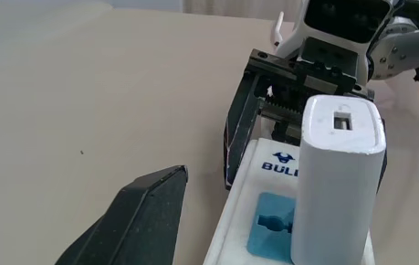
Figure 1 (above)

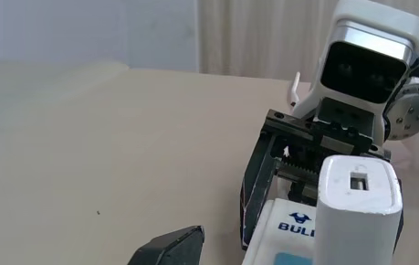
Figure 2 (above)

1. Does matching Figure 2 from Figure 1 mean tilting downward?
no
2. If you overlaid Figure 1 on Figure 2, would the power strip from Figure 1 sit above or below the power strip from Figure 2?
above
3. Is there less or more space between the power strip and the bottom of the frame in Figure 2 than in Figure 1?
less
